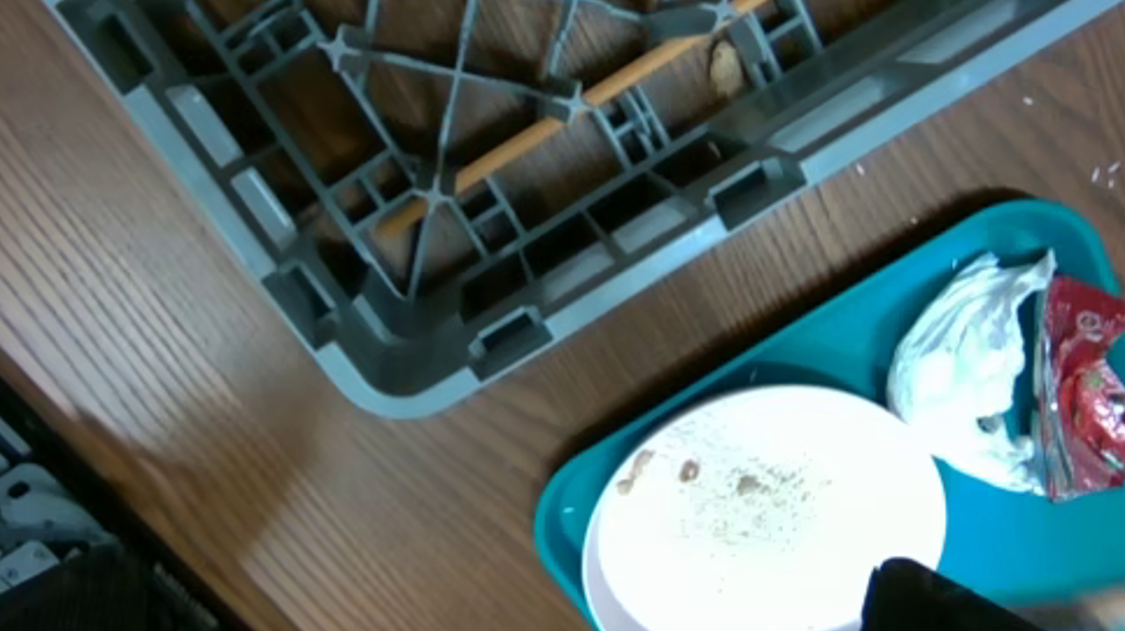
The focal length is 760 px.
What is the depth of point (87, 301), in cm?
34.2
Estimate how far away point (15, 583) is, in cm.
35.5
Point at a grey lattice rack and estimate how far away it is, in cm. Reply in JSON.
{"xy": [413, 334], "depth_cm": 30.2}
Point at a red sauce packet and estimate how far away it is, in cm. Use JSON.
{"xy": [1091, 431], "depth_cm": 37.4}
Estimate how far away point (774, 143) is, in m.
0.265
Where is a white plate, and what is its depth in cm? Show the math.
Pixel: (702, 601)
Edges: (584, 572), (938, 472)
Size in pixels = sqrt((938 - 584)^2 + (572 - 472)^2) = 368 px
True size: about 18.3 cm
Distance from the camera = focal length * true size / size in pixels = 760 * 18.3 / 368 = 37.8 cm
